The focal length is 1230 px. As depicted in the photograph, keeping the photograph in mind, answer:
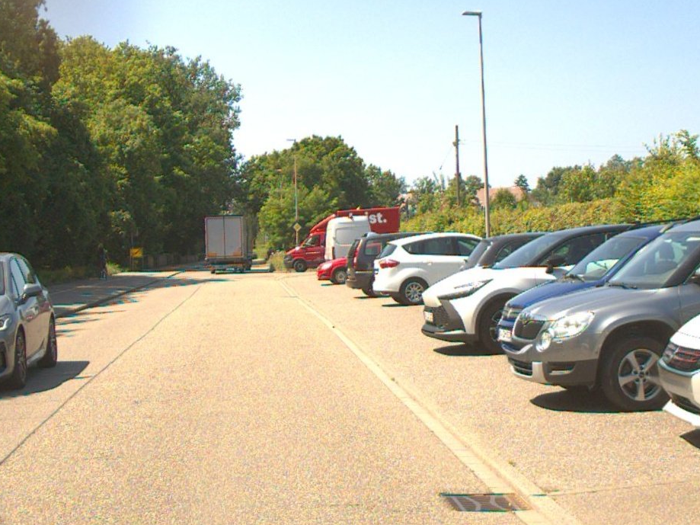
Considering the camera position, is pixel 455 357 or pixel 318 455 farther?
pixel 455 357

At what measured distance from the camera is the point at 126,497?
7.65m

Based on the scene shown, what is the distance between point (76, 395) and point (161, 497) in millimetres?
5505

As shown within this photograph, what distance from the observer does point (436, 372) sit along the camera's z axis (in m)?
14.8

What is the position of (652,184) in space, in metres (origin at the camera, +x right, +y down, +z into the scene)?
(6.60, -1.64, 27.28)

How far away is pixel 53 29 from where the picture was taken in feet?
222

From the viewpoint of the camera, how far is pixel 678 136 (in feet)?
90.3

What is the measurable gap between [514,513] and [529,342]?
443 centimetres

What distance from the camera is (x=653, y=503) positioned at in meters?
7.41

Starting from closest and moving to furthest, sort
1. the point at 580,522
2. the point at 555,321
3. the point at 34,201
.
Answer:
the point at 580,522, the point at 555,321, the point at 34,201

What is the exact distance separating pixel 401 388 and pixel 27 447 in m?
5.15

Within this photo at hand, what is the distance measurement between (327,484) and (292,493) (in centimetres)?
33

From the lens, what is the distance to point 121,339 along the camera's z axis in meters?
21.3

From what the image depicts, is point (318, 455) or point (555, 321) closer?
point (318, 455)

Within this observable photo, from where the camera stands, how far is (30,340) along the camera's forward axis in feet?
47.9

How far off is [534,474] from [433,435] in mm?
1970

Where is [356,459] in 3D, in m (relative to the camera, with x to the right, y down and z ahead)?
(0.04, 1.38, 9.07)

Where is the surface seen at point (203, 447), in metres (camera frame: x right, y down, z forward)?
(-1.13, 1.37, 9.51)

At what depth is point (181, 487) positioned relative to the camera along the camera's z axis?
7.92 meters

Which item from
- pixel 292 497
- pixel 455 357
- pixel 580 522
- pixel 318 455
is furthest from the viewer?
pixel 455 357

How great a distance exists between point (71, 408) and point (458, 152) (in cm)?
6599

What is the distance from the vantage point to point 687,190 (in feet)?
79.6

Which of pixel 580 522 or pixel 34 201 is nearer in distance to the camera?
pixel 580 522
